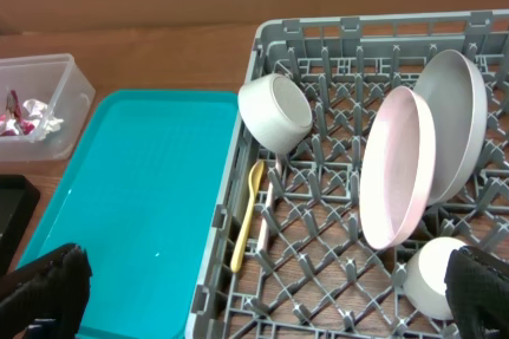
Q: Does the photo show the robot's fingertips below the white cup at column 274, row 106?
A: Yes.
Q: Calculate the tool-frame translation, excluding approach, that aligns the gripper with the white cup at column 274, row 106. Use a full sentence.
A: The sideways and vertical offset from the gripper's axis to the white cup at column 274, row 106 is 0.7cm to the right and 11.6cm down.
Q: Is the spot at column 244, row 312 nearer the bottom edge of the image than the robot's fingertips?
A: Yes.
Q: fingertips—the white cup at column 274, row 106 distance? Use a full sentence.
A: The white cup at column 274, row 106 lies roughly 41.0cm from the fingertips.
